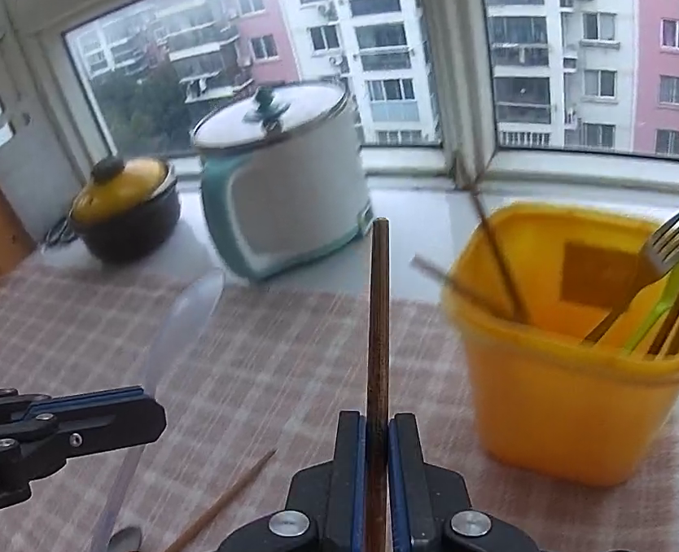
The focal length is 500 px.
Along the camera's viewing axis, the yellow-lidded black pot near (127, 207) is 23 inches out.
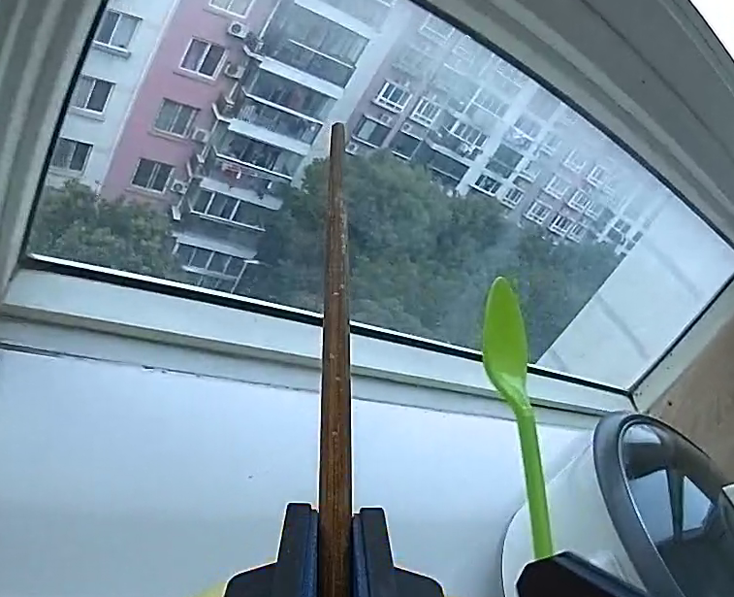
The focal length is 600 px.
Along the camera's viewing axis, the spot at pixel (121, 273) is 17 inches out.
